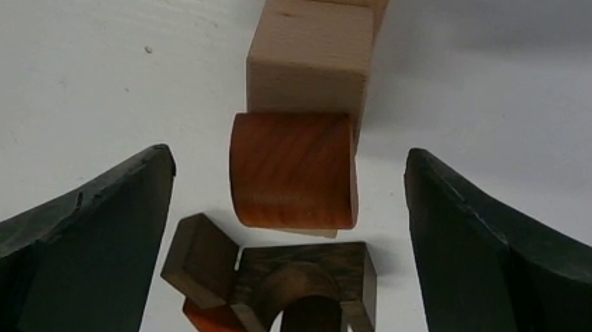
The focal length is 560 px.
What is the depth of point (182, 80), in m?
0.20
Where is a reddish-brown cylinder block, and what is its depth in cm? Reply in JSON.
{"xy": [290, 158], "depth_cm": 13.4}
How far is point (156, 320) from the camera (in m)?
0.33
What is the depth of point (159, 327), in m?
0.33
